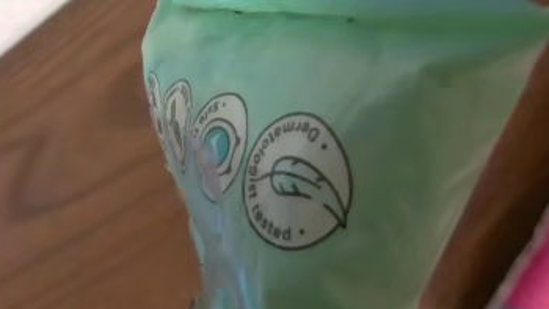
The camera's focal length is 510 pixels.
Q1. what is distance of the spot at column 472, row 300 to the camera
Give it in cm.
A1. 22.6 centimetres

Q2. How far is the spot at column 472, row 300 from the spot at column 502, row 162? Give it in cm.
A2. 6.4 centimetres

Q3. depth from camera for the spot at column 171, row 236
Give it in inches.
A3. 10.7 inches

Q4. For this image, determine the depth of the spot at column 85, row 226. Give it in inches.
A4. 11.4 inches

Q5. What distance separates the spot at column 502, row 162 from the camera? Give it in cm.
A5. 22.9 centimetres

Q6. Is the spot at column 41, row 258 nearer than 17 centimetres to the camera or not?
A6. no

